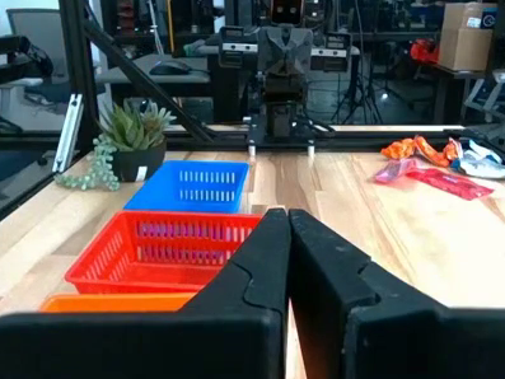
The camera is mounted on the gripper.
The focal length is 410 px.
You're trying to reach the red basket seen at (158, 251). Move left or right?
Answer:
I'd say left.
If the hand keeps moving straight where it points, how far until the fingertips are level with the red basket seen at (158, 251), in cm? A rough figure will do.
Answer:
26 centimeters.
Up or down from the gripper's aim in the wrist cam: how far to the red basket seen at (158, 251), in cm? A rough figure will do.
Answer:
Looks like 18 centimeters down.
